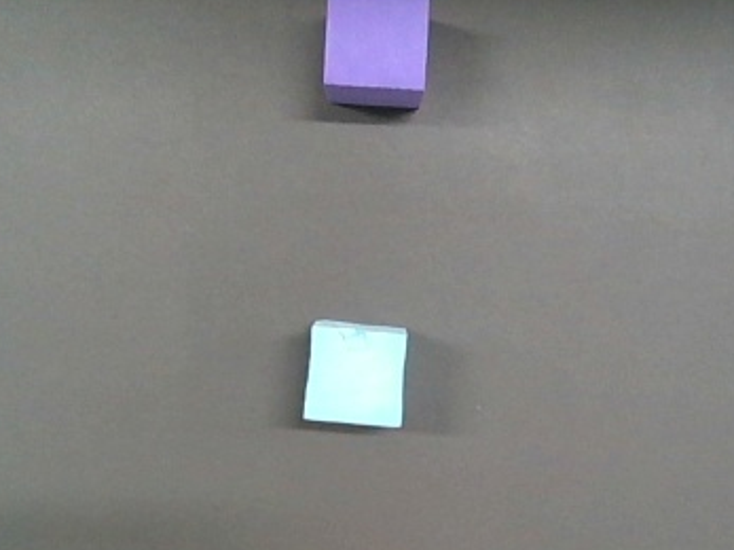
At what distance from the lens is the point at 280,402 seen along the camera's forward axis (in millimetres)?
572

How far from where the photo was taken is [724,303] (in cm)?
56.6

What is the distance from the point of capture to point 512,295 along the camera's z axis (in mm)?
569

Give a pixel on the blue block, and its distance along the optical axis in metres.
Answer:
[356, 375], 0.531 metres

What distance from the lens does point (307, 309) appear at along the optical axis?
1.877ft

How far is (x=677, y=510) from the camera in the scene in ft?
1.860

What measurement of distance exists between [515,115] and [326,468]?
10.94 inches

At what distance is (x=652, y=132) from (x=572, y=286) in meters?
0.120

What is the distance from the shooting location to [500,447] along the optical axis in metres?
0.570

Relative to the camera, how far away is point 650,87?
0.567 m

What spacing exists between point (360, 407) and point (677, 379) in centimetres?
22.9

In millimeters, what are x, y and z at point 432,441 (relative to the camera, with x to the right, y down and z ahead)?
(47, 118, 571)

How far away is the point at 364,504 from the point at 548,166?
0.270 m

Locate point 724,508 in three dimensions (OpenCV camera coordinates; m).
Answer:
(0.260, 0.169, 0.566)

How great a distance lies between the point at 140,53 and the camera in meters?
0.572

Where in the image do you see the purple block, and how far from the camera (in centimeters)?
(379, 41), 51.6 centimeters
